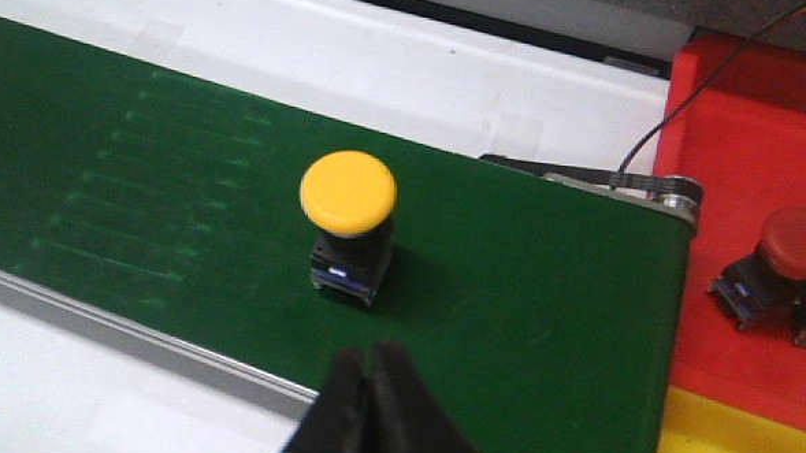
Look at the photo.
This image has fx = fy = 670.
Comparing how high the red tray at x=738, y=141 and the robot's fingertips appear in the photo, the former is higher.
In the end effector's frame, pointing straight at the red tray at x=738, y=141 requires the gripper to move down.
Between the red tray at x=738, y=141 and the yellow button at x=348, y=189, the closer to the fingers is the yellow button.
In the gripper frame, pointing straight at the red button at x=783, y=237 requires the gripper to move down.
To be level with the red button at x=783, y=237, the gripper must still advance 20.3 centimeters.
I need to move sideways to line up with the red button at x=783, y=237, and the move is 19.6 centimeters right.
